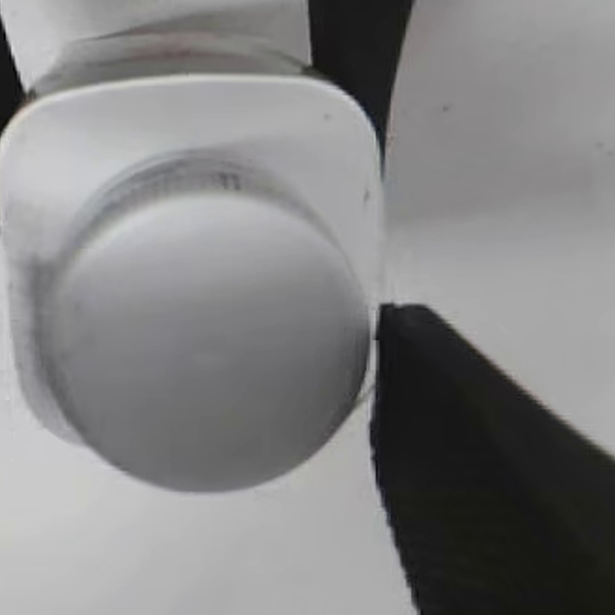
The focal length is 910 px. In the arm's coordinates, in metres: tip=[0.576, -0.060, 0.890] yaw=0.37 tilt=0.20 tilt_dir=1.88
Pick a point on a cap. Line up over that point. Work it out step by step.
Cap: pixel (208, 352)
Spot straight below the gripper: (184, 379)
Error right in the picture: about 0.002 m
Error up in the picture: about 0.012 m
Picture right, in the arm's axes = (cos(yaw), sin(yaw)) = (cos(0.37), sin(0.37)) = (0.932, 0.362)
Picture up, in the arm's axes = (-sin(yaw), cos(yaw)) = (-0.362, 0.932)
Move = error right * picture right + error up * picture up = 0.002 * (0.932, 0.362) + 0.012 * (-0.362, 0.932) = (-0.002, 0.012) m
Goal = tip + move = (0.576, -0.060) + (-0.002, 0.012) = (0.574, -0.048) m
Distance to move = sqrt((-0.002)^2 + 0.012^2) = 0.012 m
Lined up before moving (within 0.02 m)? 0.012 < 0.02, so yes
